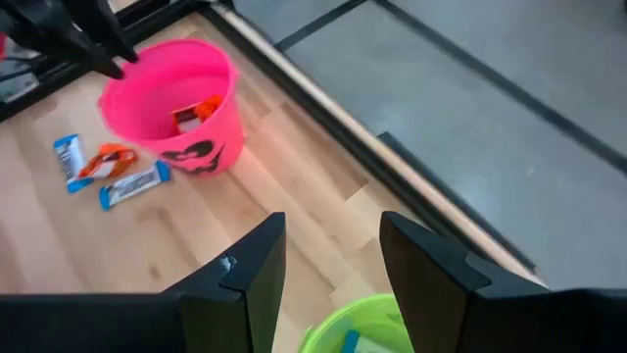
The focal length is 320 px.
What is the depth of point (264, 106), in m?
0.47
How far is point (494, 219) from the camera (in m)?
1.20
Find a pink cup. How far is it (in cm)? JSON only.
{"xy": [183, 72], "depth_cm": 41.0}
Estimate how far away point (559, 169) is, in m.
1.27
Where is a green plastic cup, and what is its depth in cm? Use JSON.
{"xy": [377, 327], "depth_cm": 31.6}
